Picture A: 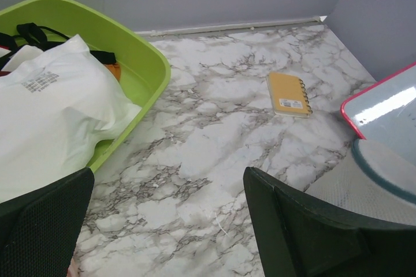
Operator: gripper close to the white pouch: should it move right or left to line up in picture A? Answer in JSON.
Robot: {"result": "left"}
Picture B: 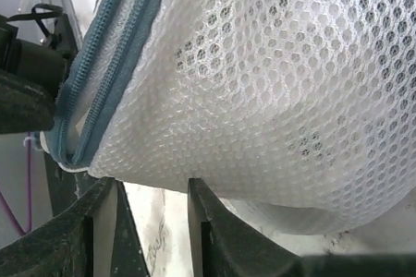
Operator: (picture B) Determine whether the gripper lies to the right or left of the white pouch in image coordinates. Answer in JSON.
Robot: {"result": "left"}
